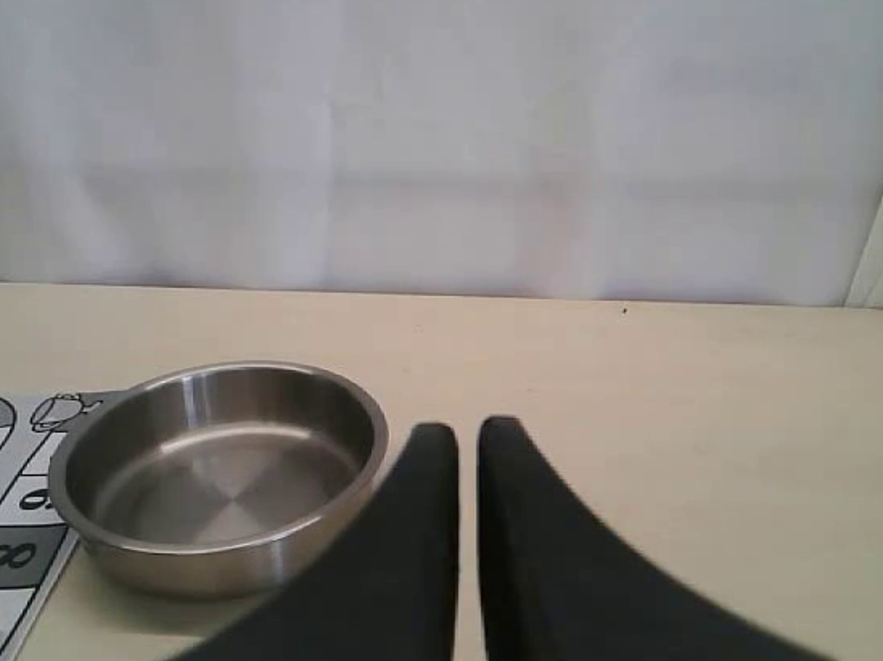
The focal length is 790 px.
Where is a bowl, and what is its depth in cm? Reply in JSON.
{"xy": [206, 484], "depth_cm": 47.7}
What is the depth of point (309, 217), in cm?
70.6
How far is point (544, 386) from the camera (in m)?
0.595
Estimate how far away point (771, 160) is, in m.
0.662
